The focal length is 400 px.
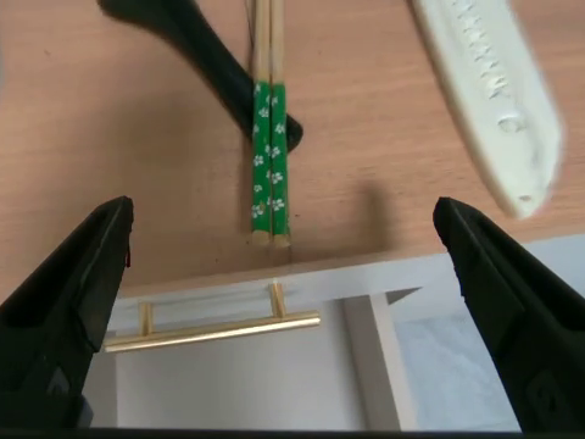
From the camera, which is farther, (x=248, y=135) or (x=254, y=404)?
(x=254, y=404)

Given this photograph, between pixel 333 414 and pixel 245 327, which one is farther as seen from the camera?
pixel 333 414

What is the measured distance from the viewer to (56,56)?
0.703 feet

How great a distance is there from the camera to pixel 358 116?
21.8 cm

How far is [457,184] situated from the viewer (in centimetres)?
21.0

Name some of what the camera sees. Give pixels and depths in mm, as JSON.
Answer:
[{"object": "green-ended chopsticks", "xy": [271, 159], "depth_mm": 187}, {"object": "counter", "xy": [380, 145], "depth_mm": 213}]

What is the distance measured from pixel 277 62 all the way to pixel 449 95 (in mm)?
94

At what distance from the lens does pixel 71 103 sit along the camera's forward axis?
0.673 ft

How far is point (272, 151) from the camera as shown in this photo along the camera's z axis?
0.188 m

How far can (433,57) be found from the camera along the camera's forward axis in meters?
0.228

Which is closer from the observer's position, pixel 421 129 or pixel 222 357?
pixel 421 129

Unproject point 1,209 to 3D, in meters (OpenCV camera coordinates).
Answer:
(-0.139, -0.005, 0.178)

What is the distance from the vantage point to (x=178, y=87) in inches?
8.52

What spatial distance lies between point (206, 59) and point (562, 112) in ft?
0.658

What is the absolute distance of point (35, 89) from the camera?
20.3 cm

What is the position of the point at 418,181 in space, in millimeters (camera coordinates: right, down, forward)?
(63, -20, 208)

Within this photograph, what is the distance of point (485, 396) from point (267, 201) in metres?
0.903
